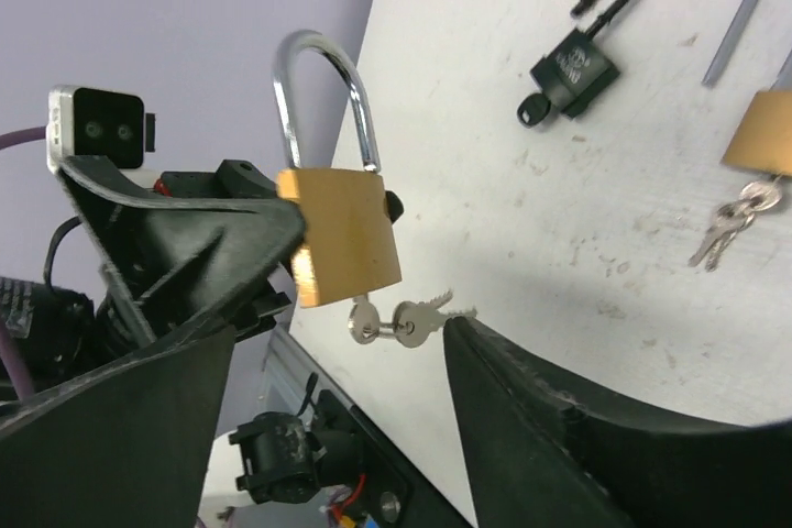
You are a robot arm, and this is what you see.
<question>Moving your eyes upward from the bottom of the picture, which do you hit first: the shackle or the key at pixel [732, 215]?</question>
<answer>The key</answer>
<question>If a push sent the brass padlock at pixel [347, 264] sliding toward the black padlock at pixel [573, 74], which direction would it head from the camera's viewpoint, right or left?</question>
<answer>Right</answer>
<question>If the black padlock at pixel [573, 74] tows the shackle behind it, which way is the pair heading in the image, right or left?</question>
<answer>Right</answer>
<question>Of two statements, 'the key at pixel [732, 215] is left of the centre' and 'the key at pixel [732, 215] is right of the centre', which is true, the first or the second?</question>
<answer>The second</answer>
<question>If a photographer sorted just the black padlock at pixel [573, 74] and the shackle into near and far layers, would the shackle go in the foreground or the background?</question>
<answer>The foreground</answer>
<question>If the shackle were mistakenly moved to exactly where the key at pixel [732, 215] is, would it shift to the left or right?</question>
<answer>Right</answer>
